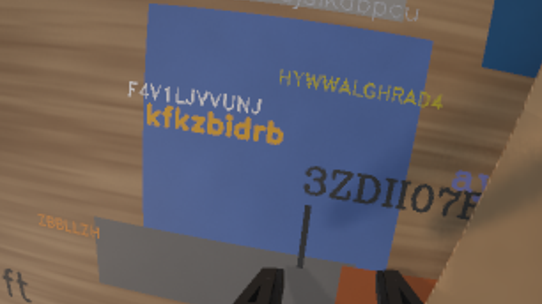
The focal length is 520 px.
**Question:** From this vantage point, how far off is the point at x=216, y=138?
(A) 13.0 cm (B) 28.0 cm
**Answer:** A

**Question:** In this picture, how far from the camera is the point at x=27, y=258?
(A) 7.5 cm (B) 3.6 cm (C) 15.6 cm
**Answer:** C

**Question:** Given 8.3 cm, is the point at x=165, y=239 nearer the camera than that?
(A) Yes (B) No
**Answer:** B

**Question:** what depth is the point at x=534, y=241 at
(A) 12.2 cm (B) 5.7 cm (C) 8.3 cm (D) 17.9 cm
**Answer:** A

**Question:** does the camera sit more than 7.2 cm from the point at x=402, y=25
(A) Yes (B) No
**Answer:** A

